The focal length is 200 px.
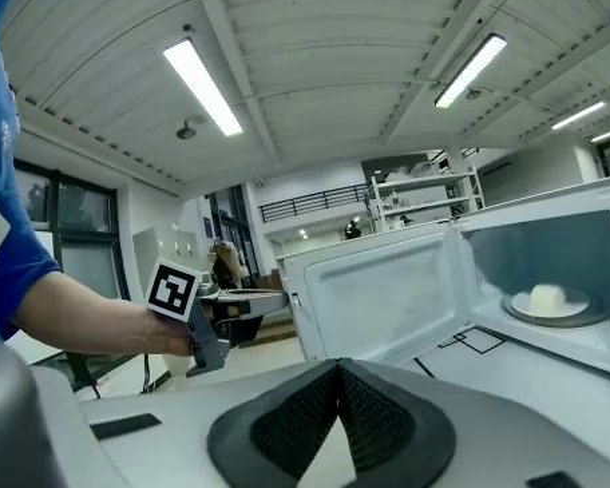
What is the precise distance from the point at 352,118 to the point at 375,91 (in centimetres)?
58.0

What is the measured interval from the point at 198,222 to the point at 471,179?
543.5 cm

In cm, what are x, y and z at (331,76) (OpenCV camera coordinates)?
(21.9, -183.1, 187.2)

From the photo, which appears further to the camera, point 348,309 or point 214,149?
point 214,149

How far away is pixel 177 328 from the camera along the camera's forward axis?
0.761ft

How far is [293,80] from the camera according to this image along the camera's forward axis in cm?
187.7

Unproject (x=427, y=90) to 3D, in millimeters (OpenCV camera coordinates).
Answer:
(1476, -2035, 1974)

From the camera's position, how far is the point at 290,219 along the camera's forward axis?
4629 mm

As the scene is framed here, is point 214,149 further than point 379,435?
Yes

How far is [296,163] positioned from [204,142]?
145.6 centimetres

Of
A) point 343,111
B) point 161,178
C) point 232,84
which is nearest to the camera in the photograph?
point 232,84

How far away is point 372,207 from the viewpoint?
315.3 cm

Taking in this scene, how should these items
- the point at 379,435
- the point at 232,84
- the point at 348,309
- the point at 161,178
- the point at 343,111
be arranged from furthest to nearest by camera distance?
the point at 161,178
the point at 343,111
the point at 232,84
the point at 348,309
the point at 379,435

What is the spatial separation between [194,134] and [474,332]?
8.101 feet

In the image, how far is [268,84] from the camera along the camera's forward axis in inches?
73.81

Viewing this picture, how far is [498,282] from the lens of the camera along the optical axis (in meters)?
0.34

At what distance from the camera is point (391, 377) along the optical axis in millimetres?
73

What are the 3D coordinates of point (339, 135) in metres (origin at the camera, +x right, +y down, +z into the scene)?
(0.514, -1.786, 3.094)

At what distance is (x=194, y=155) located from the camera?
2796mm

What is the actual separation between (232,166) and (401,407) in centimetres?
384.3

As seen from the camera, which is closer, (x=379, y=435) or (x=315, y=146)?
(x=379, y=435)

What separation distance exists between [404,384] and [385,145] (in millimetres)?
3860

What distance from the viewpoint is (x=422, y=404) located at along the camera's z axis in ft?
0.17
